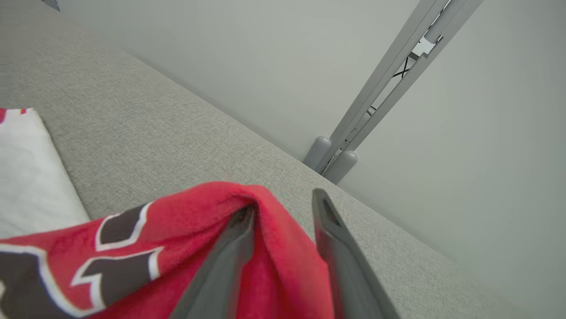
Query: What's the z-distance of the spot at pixel column 281, row 177 from the camera?
Result: 247 mm
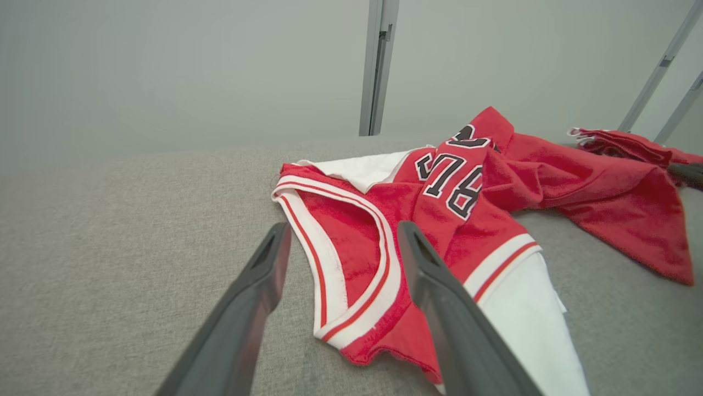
Query: What's the z-distance of the spot at pixel column 466, row 183 from the camera?
Result: 227 mm
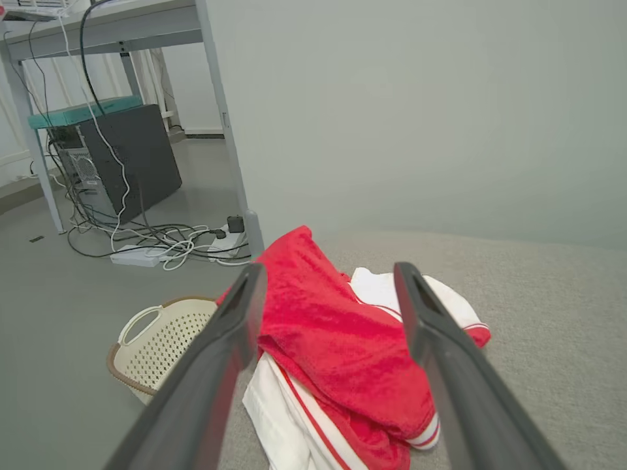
Query: What's the z-distance of the spot at pixel column 620, row 226 from the camera?
Result: 594 mm
